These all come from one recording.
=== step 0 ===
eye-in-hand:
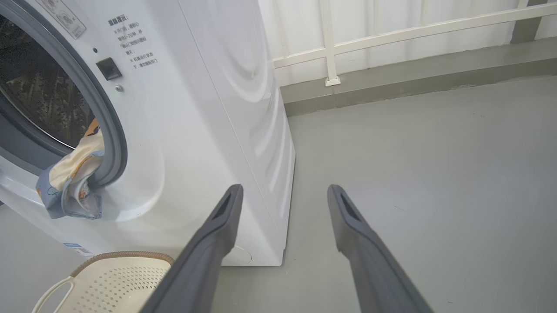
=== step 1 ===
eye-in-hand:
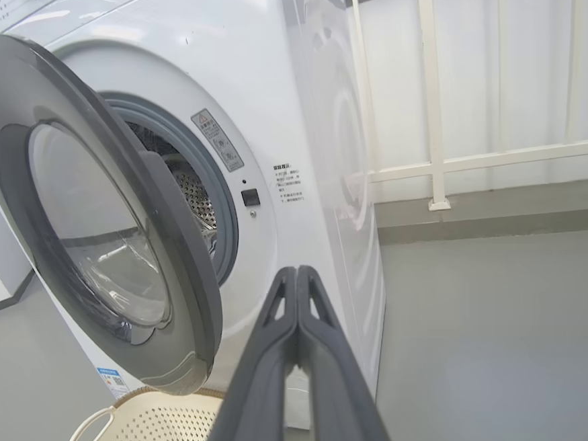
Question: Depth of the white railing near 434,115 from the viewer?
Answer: 98.5 centimeters.

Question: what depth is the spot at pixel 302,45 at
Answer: 35.5 centimeters.

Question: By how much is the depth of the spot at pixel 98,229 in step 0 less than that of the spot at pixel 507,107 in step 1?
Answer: 55.0 centimeters.

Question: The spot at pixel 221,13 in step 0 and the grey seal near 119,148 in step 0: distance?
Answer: 24.2 centimeters.

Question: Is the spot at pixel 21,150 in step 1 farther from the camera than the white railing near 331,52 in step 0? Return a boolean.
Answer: False

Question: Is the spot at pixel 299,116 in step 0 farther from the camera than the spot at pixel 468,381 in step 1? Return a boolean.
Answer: True

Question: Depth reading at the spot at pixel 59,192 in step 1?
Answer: 46.5 centimeters.

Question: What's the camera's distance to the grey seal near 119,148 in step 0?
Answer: 30.0 centimeters.

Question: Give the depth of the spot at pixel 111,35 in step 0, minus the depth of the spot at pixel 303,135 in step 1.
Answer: -16.0 centimeters.

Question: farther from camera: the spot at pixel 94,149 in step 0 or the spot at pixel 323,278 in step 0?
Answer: The spot at pixel 323,278 in step 0.

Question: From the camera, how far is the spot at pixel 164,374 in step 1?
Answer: 40.7 centimeters.

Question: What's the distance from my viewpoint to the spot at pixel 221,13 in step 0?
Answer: 29.3 centimeters.

